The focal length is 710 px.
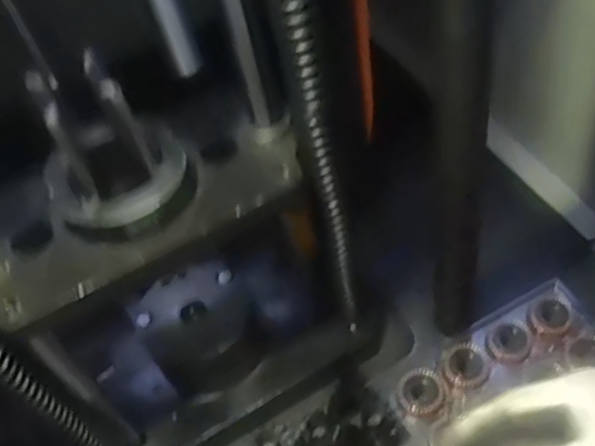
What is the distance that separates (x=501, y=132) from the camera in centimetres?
73.4

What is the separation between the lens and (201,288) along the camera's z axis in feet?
1.870

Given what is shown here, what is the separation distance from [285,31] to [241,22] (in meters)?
0.040

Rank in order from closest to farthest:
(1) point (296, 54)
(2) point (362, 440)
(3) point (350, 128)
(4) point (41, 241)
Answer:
1. (1) point (296, 54)
2. (4) point (41, 241)
3. (2) point (362, 440)
4. (3) point (350, 128)

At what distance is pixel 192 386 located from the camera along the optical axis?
22.41 inches

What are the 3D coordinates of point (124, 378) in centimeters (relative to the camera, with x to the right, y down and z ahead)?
(-13.9, 12.8, 59.7)

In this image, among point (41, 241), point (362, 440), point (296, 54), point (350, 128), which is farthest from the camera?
point (350, 128)

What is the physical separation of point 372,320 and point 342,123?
175 millimetres

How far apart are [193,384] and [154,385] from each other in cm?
3.7

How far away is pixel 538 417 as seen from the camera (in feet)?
1.164

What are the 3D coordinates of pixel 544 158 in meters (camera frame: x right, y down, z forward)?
(0.241, -0.064, 0.675)

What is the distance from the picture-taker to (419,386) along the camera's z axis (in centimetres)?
55.2

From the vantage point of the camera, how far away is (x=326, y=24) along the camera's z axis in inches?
23.28

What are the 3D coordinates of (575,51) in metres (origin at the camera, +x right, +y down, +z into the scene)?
(0.234, -0.145, 0.582)

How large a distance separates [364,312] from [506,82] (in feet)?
0.896

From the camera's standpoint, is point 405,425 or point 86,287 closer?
point 86,287

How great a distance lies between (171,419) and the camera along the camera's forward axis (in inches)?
22.11

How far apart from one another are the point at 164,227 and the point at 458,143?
0.184 meters

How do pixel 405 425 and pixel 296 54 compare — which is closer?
pixel 296 54

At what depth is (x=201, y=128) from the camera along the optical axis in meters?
0.463

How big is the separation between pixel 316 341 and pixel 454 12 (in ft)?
1.041

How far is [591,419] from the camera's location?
35.0 centimetres
